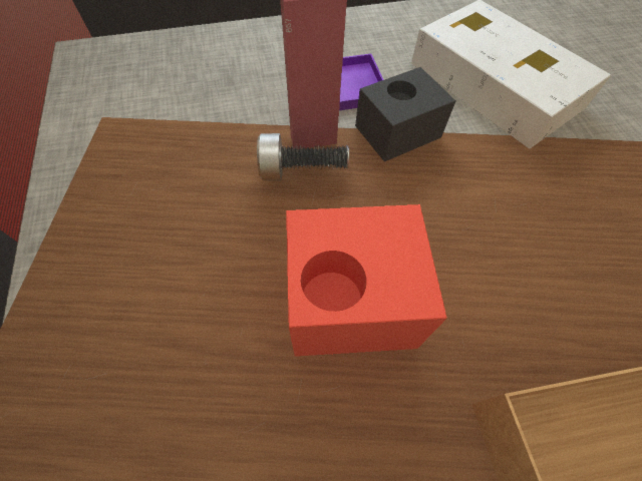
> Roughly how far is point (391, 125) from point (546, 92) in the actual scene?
Around 145 mm.
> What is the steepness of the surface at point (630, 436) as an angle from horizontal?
Around 0°.
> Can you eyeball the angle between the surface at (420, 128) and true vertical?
Around 0°.
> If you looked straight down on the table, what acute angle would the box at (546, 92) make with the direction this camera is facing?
Around 39°.
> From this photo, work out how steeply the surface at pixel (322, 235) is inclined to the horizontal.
Around 0°.
